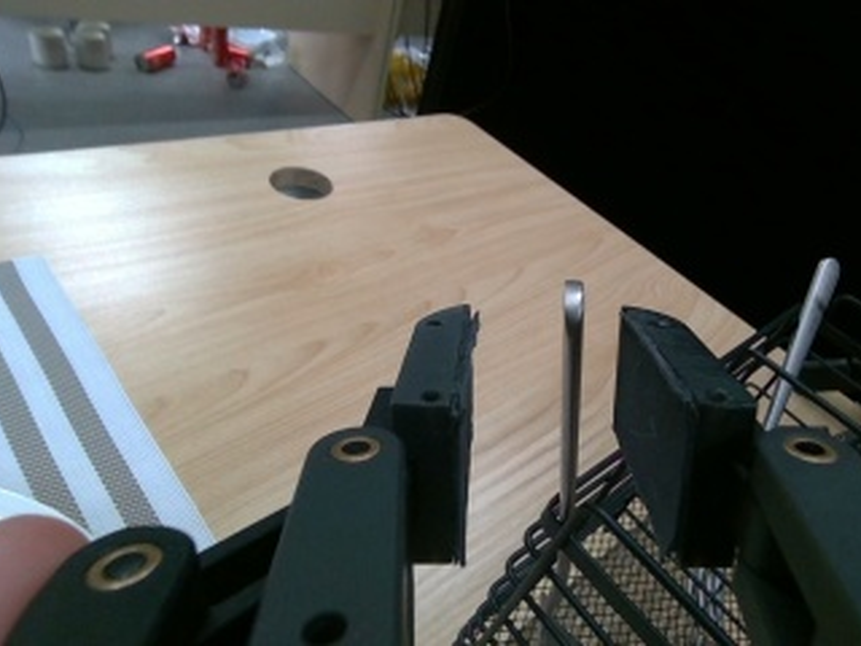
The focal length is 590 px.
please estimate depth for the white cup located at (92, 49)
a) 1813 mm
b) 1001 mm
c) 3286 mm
a) 1813 mm
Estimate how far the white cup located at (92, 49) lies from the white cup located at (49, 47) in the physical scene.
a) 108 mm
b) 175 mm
a) 108 mm
